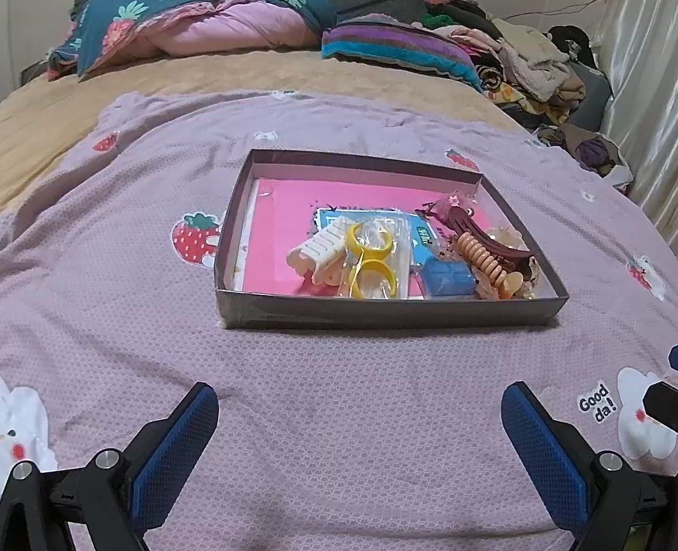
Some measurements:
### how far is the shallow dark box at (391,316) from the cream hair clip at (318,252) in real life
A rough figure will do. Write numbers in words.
Seven centimetres

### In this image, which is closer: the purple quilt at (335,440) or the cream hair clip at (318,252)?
The purple quilt

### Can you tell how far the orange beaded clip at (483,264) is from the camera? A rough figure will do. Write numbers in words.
Twenty-nine centimetres

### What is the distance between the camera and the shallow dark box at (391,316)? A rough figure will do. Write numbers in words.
Twenty-five centimetres

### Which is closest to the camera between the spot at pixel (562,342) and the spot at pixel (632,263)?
The spot at pixel (562,342)

